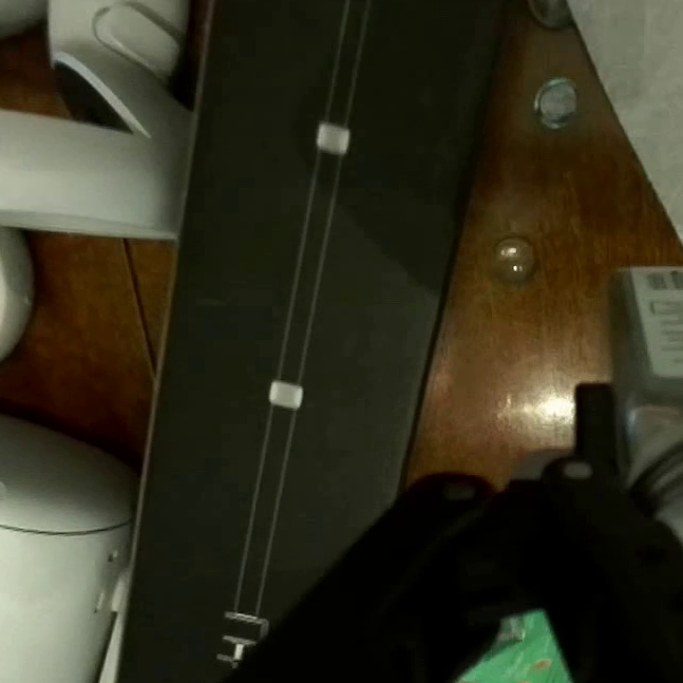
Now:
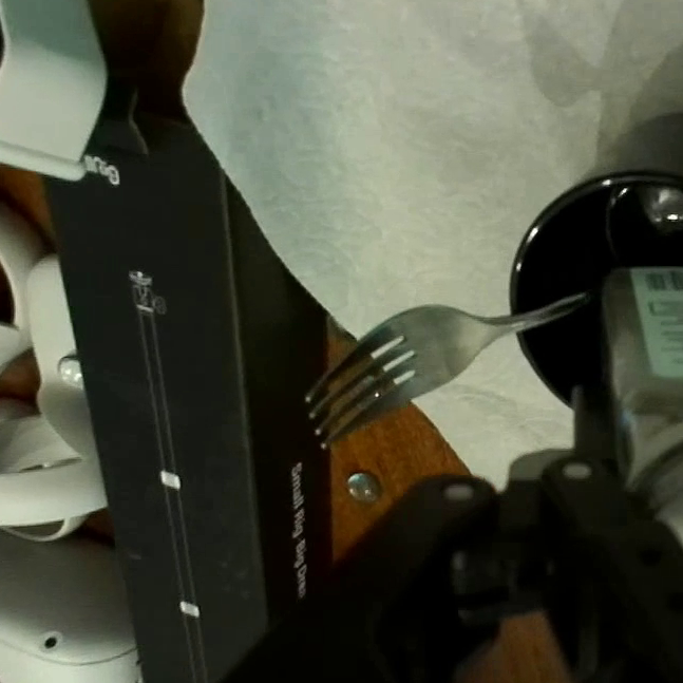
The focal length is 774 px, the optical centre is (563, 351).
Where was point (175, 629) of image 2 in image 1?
[241, 447]
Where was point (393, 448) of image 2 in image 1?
[568, 195]
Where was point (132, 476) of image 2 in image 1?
[257, 142]
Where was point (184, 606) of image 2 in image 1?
[273, 395]
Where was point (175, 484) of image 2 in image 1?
[336, 149]
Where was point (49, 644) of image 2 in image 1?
out of view
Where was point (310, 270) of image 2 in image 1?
out of view
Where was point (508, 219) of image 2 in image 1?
out of view
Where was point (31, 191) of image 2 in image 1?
out of view
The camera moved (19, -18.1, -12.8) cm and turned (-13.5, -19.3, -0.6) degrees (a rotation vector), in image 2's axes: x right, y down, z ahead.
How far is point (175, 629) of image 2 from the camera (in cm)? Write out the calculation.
Same point in image 1: (241, 447)
Lens distortion: small
Corrected for the turn = (241, 447) rotated by (13.5, 19.3, 0.6) degrees = (520, 260)
Shift in y = 260 - 629 = -369 px
Pixels from centre = 260 - 351 = -91 px
Depth = (focal length * move down - pixels from centre * move ahead) / shift = (774 * (-18.1) - (-91) * (-12.8)) / (-369) = (-14009.4 - 1164.8) / (-369) = -15174.2 / (-369) = 41.1 cm
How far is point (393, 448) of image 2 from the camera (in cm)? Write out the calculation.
Same point in image 1: (568, 195)
Lens distortion: small
Corrected for the turn = (568, 195) rotated by (13.5, 19.3, 0.6) degrees = (856, -26)
Shift in y = -26 - 448 = -474 px
Pixels from centre = -26 - 351 = -377 px
Depth = (focal length * move down - pixels from centre * move ahead) / shift = (774 * (-18.1) - (-377) * (-12.8)) / (-474) = (-14009.4 - 4825.6) / (-474) = -18835 / (-474) = 39.7 cm
